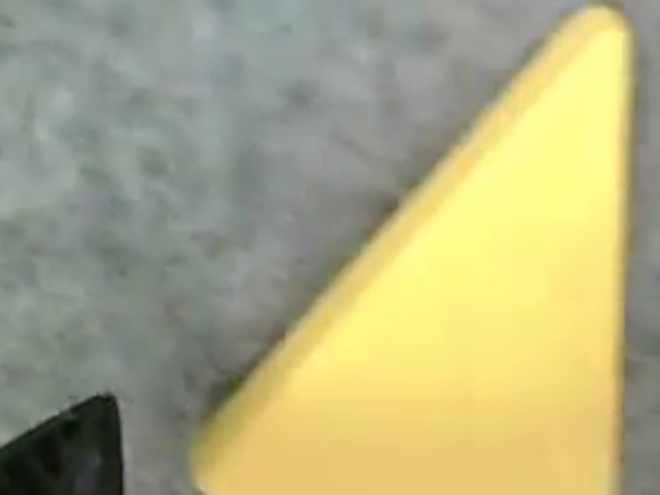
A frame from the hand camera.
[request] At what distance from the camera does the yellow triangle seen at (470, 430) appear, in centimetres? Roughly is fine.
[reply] approximately 13 centimetres
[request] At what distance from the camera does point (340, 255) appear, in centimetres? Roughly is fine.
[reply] approximately 13 centimetres
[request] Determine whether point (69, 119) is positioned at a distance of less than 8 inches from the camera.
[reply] yes
